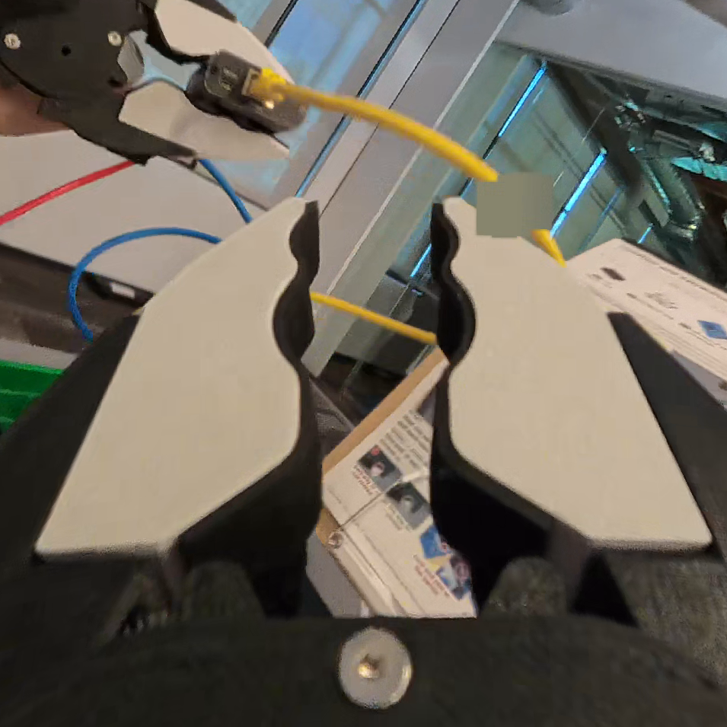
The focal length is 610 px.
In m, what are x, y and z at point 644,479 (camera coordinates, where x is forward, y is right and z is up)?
(0.073, 0.032, -0.012)

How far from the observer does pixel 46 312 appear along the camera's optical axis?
2.625m

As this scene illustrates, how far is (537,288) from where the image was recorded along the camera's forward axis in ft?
0.325

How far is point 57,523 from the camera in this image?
2.81 inches

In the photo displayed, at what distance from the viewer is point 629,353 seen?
8.8cm

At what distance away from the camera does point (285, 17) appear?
299.2cm

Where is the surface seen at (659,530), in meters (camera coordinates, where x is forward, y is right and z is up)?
(0.069, 0.031, -0.016)

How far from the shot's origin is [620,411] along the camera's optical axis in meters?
0.080

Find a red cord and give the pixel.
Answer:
(0, 221)

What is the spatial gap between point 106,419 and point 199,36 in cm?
27.4

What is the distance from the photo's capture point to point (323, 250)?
3.779 m

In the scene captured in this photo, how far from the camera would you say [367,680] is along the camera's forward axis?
0.195 ft
